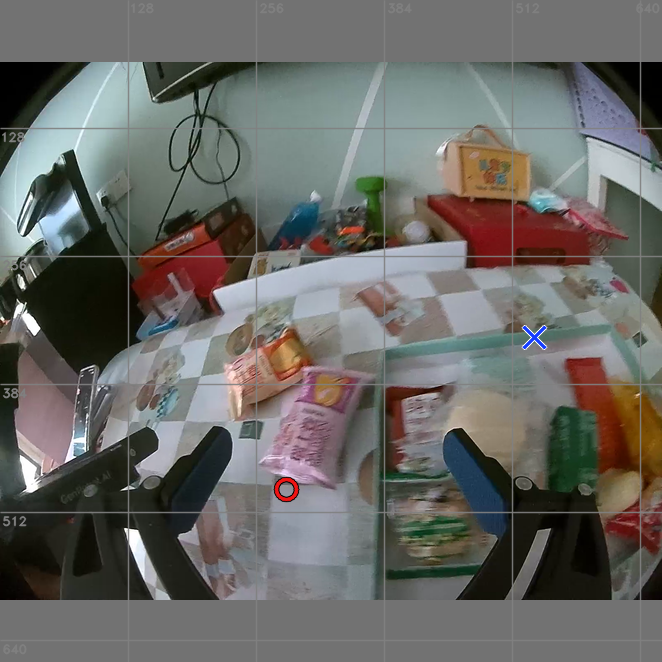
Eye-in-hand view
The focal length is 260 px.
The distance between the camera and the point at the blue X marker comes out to 19.1 cm.
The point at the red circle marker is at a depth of 18.2 cm.
